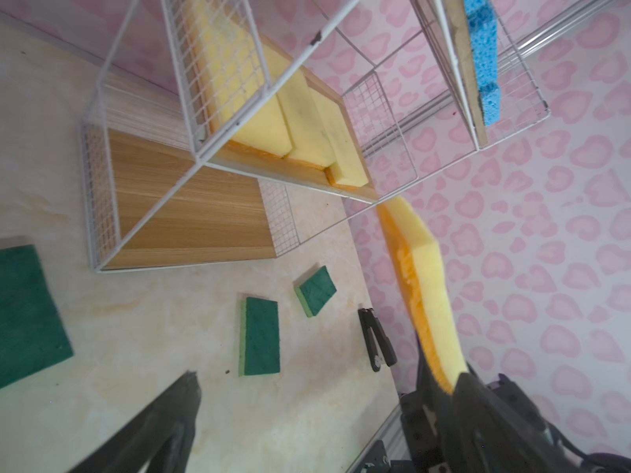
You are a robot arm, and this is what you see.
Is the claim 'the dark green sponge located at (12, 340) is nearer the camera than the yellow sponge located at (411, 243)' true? no
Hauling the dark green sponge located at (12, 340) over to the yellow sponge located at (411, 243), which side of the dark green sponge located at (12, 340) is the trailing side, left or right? left
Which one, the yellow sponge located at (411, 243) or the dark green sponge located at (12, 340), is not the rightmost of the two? the dark green sponge
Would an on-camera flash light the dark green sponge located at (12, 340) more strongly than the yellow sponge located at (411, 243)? no
